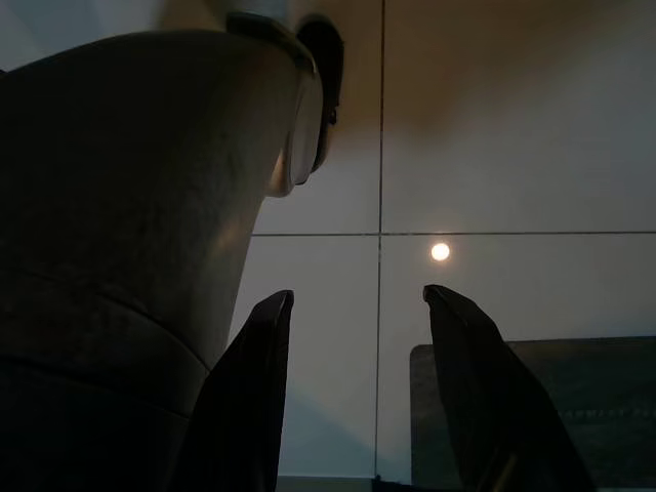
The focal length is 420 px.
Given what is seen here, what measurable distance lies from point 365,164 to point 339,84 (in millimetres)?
110

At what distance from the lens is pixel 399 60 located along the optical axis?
0.52 meters

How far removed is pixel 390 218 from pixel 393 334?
0.20 m

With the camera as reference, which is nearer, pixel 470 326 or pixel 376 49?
pixel 470 326

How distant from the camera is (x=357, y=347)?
2.245 feet

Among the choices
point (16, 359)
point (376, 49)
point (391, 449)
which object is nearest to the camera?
point (16, 359)

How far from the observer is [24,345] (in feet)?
0.26

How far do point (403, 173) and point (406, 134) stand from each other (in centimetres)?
5.3

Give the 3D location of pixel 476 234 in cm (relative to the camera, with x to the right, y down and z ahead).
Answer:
(21.3, -0.8, 60.2)

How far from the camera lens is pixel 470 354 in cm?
8.0

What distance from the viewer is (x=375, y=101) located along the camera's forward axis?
53.5 centimetres

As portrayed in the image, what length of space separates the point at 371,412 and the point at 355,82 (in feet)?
1.81

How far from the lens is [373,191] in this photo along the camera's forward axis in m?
0.58

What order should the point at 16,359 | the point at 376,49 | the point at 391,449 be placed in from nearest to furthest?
the point at 16,359 → the point at 376,49 → the point at 391,449

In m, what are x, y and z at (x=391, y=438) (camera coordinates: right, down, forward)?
(0.112, 0.364, 0.753)

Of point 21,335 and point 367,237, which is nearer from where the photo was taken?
point 21,335

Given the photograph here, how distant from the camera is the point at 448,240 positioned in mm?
607

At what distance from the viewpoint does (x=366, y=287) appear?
0.64 metres

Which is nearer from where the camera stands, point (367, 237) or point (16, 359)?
point (16, 359)

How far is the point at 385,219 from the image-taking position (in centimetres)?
60.1

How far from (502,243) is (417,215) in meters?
0.13

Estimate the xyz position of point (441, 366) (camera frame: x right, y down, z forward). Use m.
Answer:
(0.027, 0.031, 0.100)

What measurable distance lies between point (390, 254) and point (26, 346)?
1.841ft
